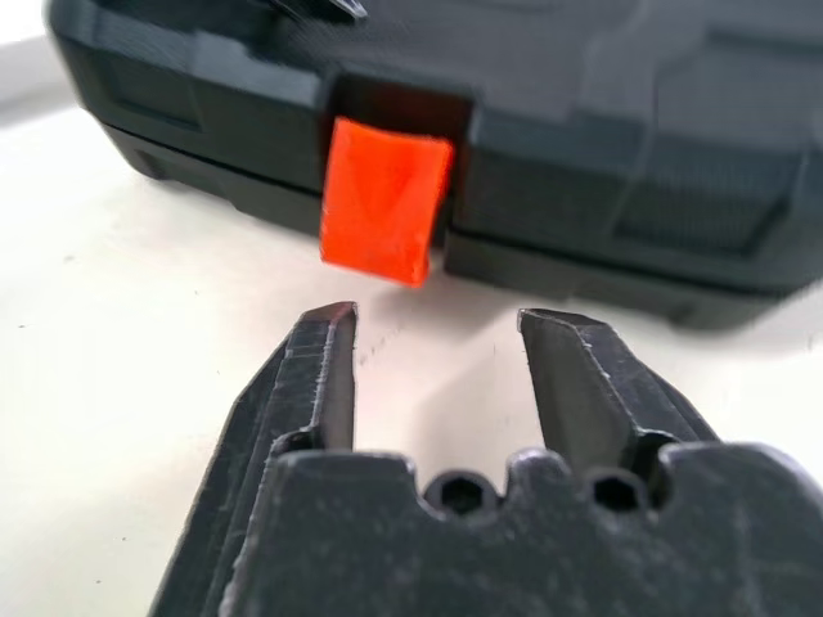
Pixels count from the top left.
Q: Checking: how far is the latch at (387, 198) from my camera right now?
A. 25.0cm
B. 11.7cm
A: B
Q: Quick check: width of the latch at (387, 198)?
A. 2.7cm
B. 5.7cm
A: A
